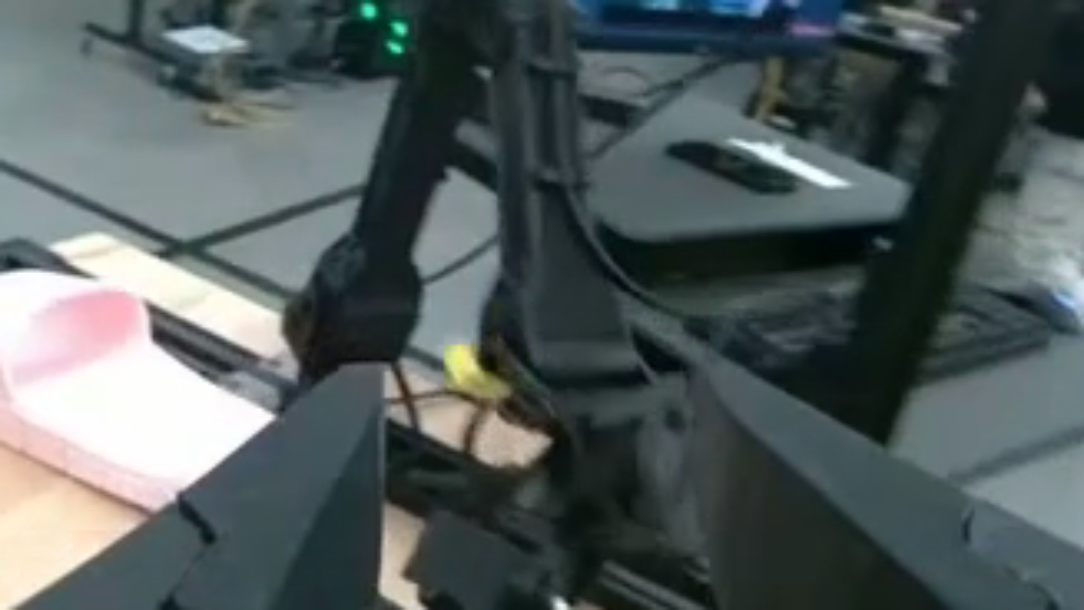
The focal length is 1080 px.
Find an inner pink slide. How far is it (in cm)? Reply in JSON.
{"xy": [21, 353], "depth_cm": 50.8}
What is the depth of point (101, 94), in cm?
423.8
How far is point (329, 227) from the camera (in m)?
3.55
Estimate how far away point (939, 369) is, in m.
1.04
